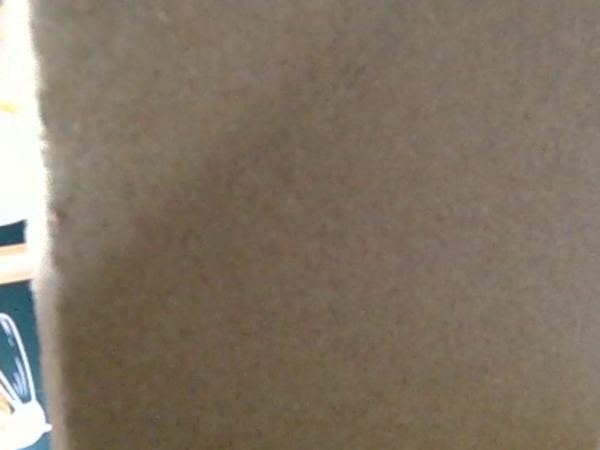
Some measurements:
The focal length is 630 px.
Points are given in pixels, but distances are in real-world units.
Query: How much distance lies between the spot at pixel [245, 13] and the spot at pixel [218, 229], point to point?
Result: 1.7 cm.
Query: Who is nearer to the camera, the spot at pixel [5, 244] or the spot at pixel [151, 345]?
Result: The spot at pixel [151, 345].
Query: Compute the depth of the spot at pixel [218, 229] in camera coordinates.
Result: 5.1 cm.
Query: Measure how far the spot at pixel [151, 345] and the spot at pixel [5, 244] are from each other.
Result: 75.3 cm.
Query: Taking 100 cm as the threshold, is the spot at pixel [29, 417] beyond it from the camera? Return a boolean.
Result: False
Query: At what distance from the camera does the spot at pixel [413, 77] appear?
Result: 5.1 cm.
